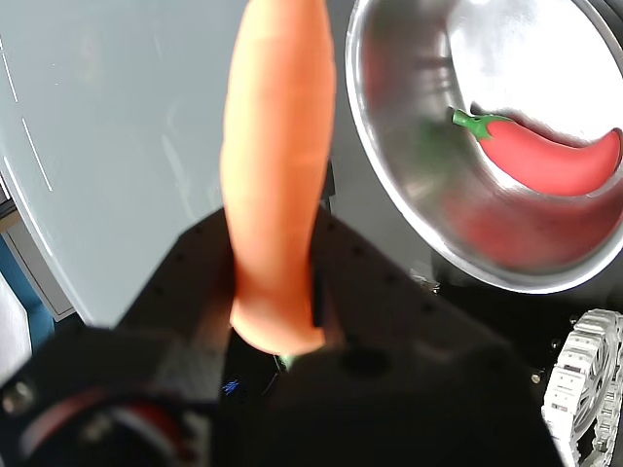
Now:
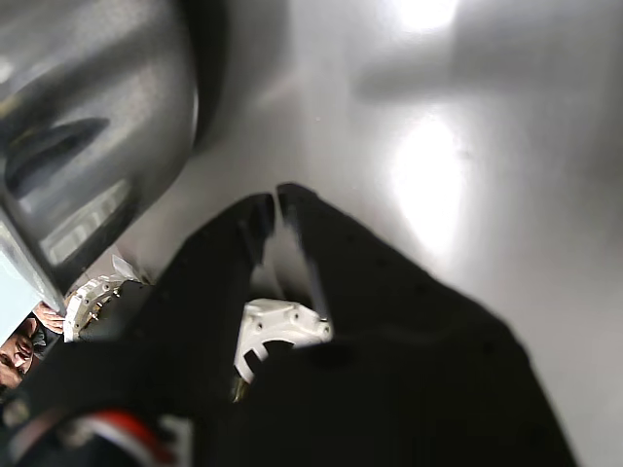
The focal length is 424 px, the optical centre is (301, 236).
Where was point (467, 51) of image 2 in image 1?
out of view
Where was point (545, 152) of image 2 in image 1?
out of view
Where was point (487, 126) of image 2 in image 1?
out of view
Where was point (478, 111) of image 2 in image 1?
out of view
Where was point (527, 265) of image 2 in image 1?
out of view
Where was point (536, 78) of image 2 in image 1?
out of view
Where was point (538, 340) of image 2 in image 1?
out of view
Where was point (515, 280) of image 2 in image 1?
out of view
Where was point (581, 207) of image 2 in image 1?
out of view
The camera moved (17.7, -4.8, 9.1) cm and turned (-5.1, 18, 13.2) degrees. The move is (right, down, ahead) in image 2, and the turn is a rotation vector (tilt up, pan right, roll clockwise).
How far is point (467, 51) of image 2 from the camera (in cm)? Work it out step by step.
Same point in image 1: out of view, so can't triangulate
Depth by eye ~ 9.8 cm
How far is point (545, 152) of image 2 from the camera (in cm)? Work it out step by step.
Same point in image 1: out of view, so can't triangulate
Depth by eye ~ 10.3 cm
